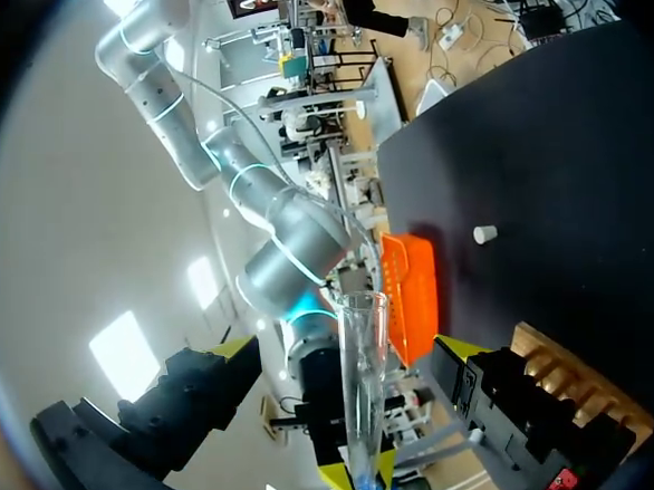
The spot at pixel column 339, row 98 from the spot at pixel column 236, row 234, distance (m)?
3.45 meters
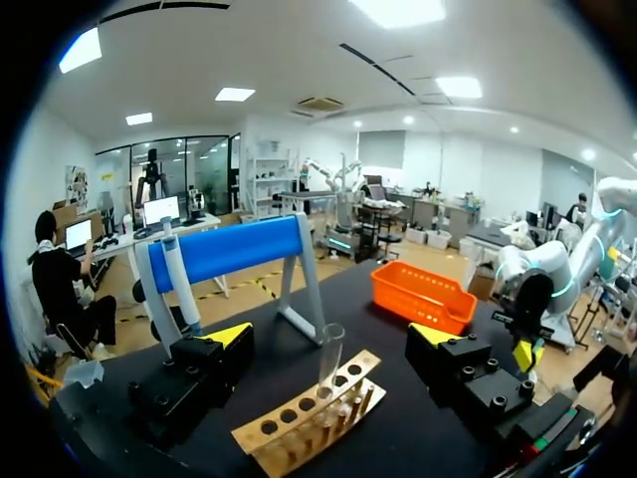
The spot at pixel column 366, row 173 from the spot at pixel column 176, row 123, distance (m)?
5.55 meters
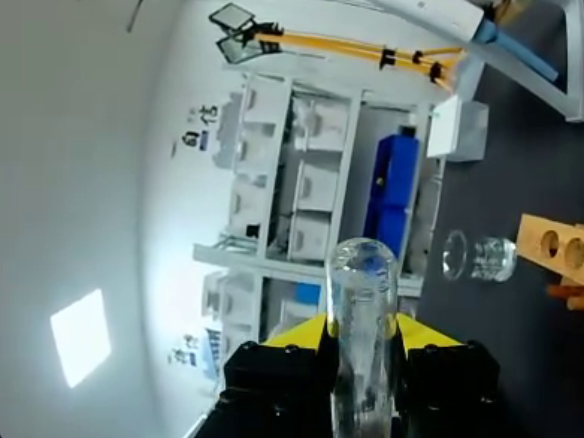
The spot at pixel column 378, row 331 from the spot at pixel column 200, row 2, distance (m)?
3.01 meters
